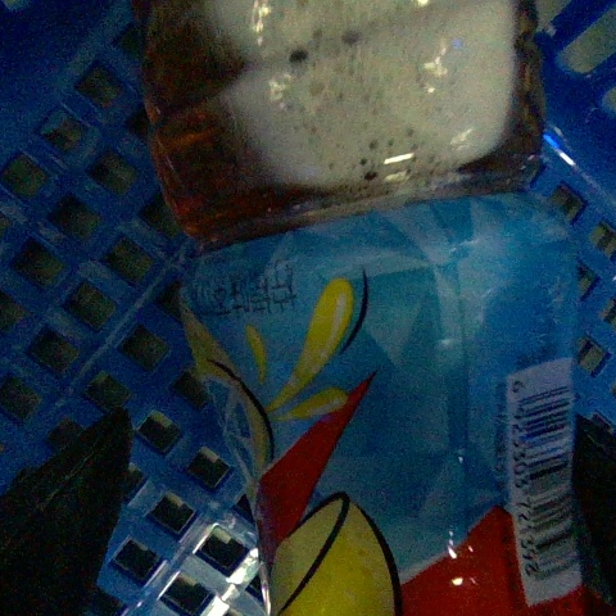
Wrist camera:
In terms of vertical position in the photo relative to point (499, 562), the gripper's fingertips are further up.
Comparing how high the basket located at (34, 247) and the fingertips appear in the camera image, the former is higher.
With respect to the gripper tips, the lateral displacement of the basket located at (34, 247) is 7 cm left.
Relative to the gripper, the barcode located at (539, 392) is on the right.
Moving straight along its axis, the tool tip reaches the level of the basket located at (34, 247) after 4 cm.
